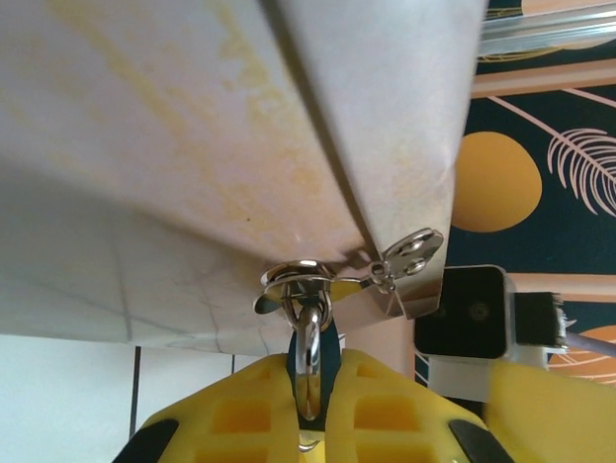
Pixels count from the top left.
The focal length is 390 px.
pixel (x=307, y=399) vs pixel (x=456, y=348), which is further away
Pixel (x=456, y=348).

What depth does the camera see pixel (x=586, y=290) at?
Approximately 60.4 cm.

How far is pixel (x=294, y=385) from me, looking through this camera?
Approximately 7.6 cm.

